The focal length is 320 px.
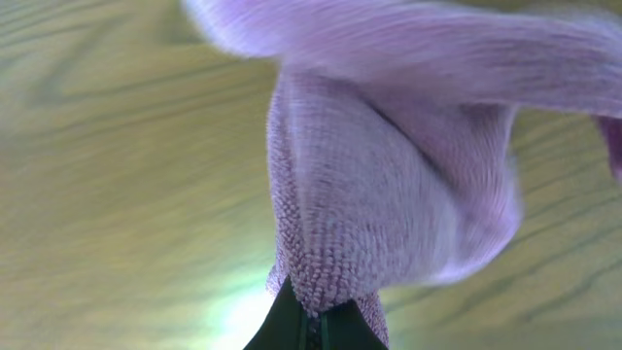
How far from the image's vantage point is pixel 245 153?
241 mm

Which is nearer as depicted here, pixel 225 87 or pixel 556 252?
pixel 556 252

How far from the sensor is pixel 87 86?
0.888 feet

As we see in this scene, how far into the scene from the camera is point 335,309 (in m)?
0.066

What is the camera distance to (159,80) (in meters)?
0.256

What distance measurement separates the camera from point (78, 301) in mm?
278

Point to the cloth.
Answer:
(389, 185)

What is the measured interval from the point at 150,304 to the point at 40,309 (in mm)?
117

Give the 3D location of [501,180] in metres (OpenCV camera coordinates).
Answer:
(0.124, 0.004, 0.201)

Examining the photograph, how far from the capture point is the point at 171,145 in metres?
0.254

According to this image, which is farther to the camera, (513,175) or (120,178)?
(120,178)

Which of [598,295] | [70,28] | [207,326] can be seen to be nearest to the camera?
[598,295]

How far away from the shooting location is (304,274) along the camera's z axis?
7.9cm

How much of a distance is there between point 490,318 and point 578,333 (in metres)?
0.051

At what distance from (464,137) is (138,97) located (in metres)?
0.252

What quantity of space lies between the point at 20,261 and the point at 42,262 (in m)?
0.025

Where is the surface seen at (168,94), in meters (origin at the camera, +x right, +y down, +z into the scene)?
(-0.113, -0.064, 0.254)

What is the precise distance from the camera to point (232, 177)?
0.800 feet
